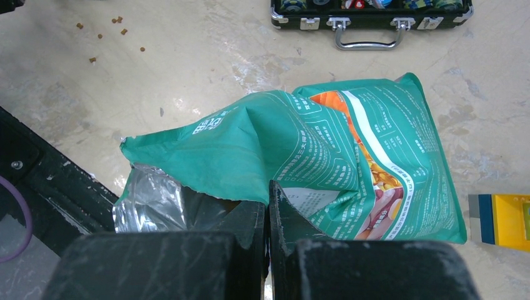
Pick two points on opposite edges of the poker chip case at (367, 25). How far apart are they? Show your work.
Real size: about 28.7 cm
Opposite edges: (274, 25), (460, 25)
Size in the image = 460 - 274 = 186 px
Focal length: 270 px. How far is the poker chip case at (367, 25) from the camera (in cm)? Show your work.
Depth = focal length * real size / size in the image = 270 * 28.7 / 186 = 41.7 cm
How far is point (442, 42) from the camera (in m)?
0.428
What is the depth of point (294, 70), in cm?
42.9
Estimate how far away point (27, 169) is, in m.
0.407
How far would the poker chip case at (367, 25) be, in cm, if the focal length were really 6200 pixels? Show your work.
Depth = focal length * real size / size in the image = 6200 * 28.7 / 186 = 956.7 cm
